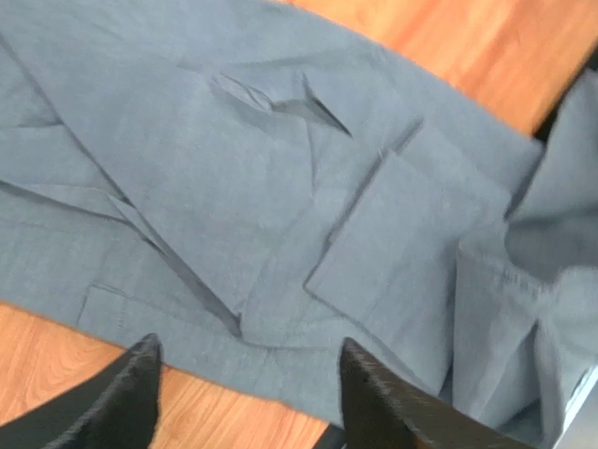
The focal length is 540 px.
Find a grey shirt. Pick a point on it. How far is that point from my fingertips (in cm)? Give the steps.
Where the fingertips would meet: at (249, 353), depth ≈ 14.9 cm
Grey shirt: at (187, 167), depth ≈ 36.9 cm
Forward = object depth - fingertip depth = 36.9 - 14.9 = 22.0 cm
Right of the fingertips ≈ -4.3 cm
Down from the fingertips ≈ -9.9 cm
Distance = sqrt(forward^2 + right^2 + down^2) = sqrt(22.0^2 + (-4.3)^2 + (-9.9)^2) = 24.5 cm
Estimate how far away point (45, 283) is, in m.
0.349
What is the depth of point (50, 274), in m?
0.350
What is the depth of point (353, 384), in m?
0.127
